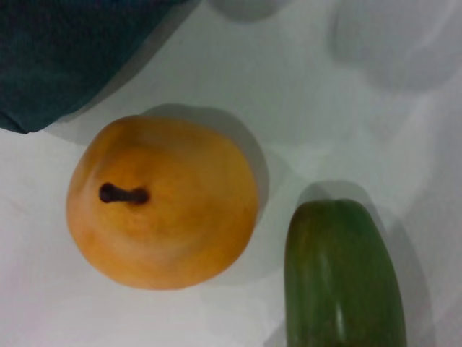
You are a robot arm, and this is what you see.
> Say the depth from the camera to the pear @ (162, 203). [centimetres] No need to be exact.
15 cm
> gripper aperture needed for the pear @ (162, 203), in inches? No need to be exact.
3 in
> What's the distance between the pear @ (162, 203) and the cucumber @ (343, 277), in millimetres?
73 mm
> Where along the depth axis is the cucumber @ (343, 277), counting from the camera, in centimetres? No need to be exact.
16 cm
